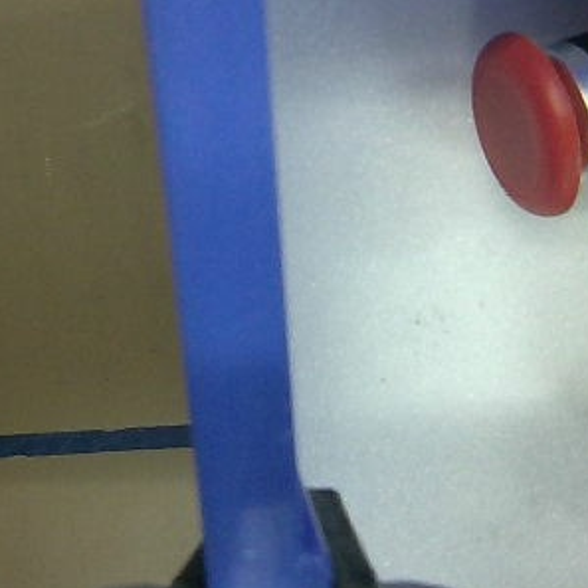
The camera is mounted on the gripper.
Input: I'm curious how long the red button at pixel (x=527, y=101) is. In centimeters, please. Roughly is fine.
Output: 4
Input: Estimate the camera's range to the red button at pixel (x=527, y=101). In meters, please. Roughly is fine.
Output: 0.17
